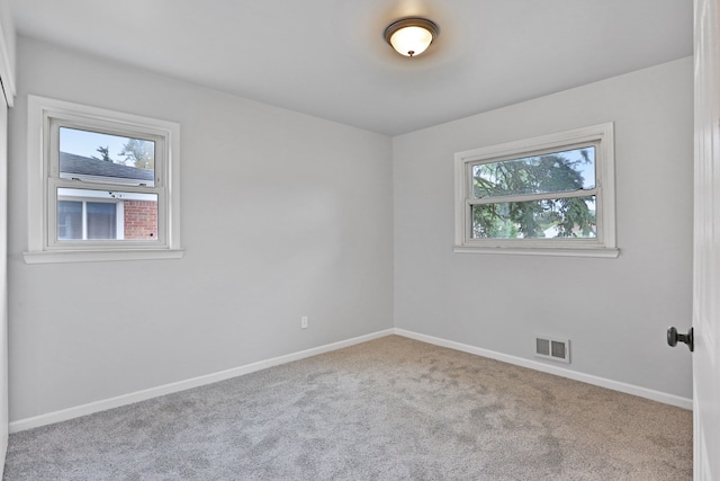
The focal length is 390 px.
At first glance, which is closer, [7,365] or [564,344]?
[7,365]

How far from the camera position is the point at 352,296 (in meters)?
4.26

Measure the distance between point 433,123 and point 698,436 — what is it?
3602 mm

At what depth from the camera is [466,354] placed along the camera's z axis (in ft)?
12.7

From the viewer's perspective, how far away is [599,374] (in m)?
3.07

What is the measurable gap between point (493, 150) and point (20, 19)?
3.55 meters

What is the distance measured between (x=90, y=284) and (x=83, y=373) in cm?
59

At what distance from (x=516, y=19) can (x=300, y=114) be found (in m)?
2.16

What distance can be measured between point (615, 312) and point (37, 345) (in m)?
4.04

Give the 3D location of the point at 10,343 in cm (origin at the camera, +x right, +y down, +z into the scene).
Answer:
(-212, 62, 235)

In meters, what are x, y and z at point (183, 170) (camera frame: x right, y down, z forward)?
(-1.38, -0.55, 3.03)

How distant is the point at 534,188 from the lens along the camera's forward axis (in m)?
3.53

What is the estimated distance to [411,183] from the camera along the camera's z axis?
4.45 metres

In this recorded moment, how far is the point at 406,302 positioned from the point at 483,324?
3.25ft

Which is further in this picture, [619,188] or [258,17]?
[619,188]

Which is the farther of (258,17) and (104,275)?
(104,275)

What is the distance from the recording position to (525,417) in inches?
99.9

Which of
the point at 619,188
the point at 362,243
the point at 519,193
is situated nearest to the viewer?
the point at 619,188

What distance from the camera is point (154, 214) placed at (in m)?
2.98

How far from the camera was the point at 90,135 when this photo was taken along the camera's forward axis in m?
2.70

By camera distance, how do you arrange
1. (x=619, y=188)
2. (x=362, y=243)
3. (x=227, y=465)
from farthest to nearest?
1. (x=362, y=243)
2. (x=619, y=188)
3. (x=227, y=465)

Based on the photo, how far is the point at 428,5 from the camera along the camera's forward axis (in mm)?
2061

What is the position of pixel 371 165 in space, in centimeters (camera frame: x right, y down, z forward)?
(14, -87, 445)
